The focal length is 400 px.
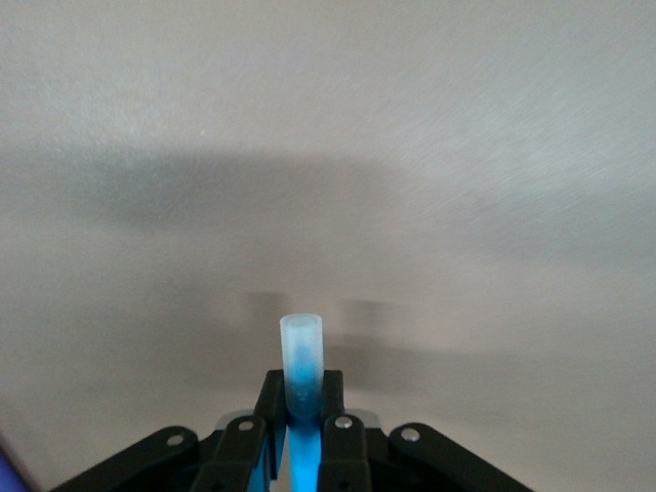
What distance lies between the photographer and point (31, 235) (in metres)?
0.188

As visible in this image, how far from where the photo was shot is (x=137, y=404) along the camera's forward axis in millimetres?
203

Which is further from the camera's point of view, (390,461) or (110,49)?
(110,49)

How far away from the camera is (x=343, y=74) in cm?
16.5

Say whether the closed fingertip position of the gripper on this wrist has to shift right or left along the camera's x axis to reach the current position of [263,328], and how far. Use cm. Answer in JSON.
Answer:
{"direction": "left", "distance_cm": 2.1}

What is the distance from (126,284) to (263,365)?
77 millimetres

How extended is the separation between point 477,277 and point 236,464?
129 mm

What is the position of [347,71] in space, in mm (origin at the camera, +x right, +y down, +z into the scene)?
(7, -74, 165)

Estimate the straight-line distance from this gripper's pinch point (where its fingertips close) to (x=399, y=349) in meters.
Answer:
0.051

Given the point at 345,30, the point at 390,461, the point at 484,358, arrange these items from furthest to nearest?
the point at 484,358, the point at 345,30, the point at 390,461

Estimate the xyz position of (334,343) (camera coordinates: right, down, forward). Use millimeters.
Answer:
(2, 46, 189)

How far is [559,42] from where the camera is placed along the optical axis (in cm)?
15.8

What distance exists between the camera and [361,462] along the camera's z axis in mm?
93

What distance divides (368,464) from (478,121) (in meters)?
0.137

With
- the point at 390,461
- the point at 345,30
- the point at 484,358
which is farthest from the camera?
the point at 484,358

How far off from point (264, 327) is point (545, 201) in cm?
13.9

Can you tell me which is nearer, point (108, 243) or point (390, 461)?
point (390, 461)

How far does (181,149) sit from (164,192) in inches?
0.84

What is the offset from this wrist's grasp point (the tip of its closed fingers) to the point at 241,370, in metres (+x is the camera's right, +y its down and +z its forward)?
(-0.033, 0.001, 0.032)

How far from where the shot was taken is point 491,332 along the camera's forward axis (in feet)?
0.602

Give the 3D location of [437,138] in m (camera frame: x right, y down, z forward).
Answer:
(0.045, -0.046, 0.168)

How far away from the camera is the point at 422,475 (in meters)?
0.099

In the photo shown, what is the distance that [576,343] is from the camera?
182 millimetres

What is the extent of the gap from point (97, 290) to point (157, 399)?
0.063 m

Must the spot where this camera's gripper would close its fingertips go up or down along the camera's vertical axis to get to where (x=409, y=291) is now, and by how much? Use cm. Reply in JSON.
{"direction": "up", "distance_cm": 4.0}

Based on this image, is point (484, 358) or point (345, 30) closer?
point (345, 30)

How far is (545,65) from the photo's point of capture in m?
0.160
